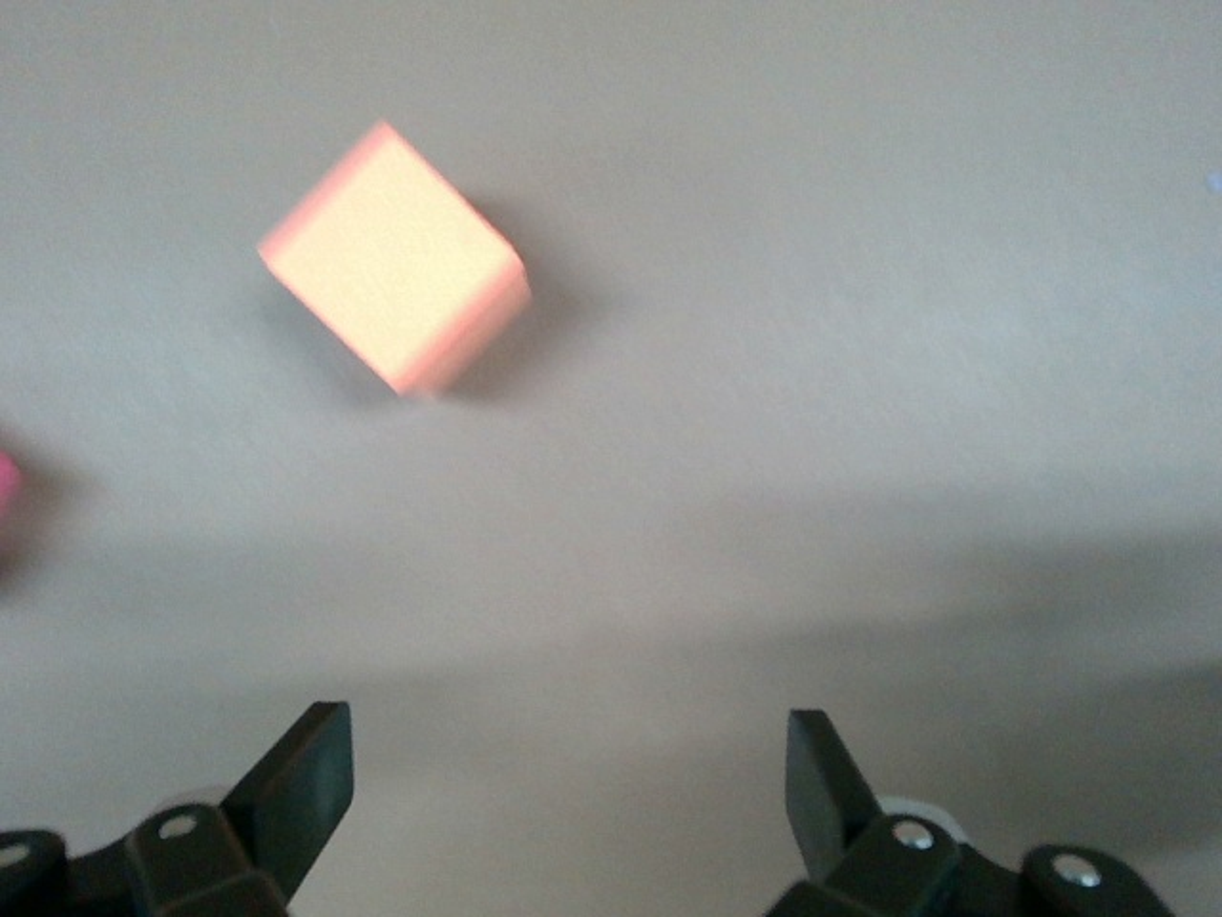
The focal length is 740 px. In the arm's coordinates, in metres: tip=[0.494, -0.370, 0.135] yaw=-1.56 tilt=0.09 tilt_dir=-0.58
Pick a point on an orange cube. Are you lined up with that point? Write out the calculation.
Orange cube: at (396, 256)
Going straight down, the gripper lands at: (575, 613)
Gap right in the image ≈ -0.054 m
Gap up in the image ≈ 0.131 m
Image right, in the arm's axes = (cos(yaw), sin(yaw)) = (cos(-1.56), sin(-1.56)) = (0.011, -1.000)
Image up, in the arm's axes = (-sin(yaw), cos(yaw)) = (1.000, 0.011)
Move = gap right × image right + gap up × image up = -0.054 × (0.011, -1.000) + 0.131 × (1.000, 0.011) = (0.130, 0.055) m
Target = tip + move = (0.494, -0.370) + (0.130, 0.055) = (0.624, -0.315) m
Length of the move = √(0.130² + 0.055²) = 0.141 m
Lined up (within 0.02 m)? 0.141 ≥ 0.02, so no
